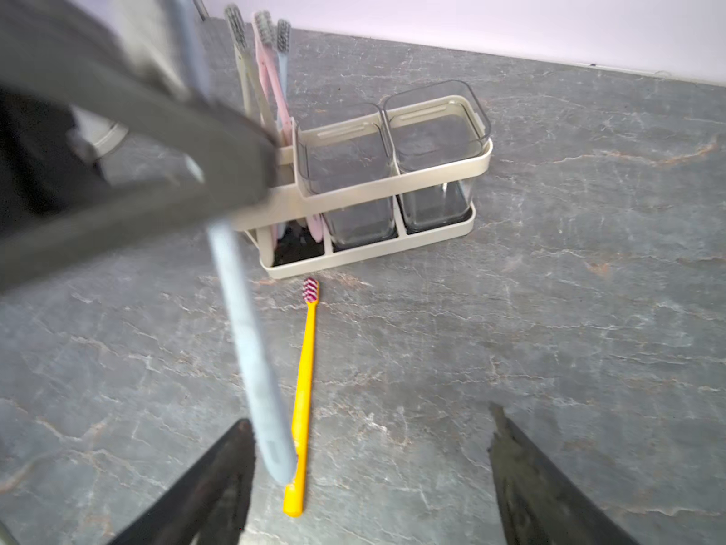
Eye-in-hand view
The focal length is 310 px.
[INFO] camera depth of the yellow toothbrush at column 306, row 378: 11 inches
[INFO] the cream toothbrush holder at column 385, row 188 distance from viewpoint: 10 inches
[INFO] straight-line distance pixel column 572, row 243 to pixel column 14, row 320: 24 inches
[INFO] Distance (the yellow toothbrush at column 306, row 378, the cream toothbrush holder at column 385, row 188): 7 inches
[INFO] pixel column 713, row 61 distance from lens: 14 inches
